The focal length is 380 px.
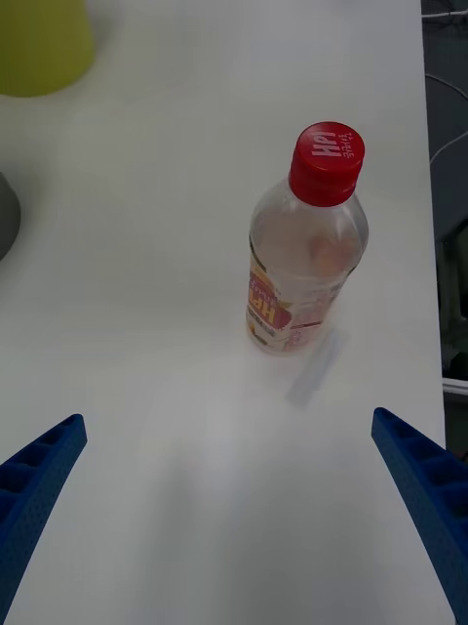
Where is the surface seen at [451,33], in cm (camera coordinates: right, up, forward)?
(98.9, 126.6, 171.7)

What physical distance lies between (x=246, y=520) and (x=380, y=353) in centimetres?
18.3

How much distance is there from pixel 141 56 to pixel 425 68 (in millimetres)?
1655

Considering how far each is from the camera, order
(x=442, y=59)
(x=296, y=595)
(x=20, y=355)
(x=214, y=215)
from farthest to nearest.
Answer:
(x=442, y=59) > (x=214, y=215) > (x=20, y=355) > (x=296, y=595)

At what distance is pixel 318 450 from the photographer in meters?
0.316

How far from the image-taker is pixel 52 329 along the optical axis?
35.9cm

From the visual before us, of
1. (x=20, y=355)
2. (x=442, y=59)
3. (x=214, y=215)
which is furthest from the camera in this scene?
(x=442, y=59)

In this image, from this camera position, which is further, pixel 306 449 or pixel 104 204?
pixel 104 204

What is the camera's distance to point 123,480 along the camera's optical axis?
1.016 ft

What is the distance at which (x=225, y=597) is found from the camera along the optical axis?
0.917 ft

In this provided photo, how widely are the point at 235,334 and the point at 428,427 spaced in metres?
0.183

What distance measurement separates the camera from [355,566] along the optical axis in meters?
0.285

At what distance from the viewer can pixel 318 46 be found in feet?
1.655

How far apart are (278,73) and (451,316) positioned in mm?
421

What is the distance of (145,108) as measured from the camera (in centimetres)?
46.5

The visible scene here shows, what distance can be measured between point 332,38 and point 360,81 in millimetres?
88

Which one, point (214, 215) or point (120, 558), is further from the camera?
point (214, 215)

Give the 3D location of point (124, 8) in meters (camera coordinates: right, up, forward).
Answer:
(-0.154, 0.434, 0.539)

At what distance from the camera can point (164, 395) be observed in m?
0.335

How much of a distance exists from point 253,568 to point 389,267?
11.48 inches

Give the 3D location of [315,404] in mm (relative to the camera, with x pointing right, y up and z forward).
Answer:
(71, -78, 330)

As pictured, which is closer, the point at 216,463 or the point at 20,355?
the point at 216,463

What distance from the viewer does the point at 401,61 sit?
1.609ft
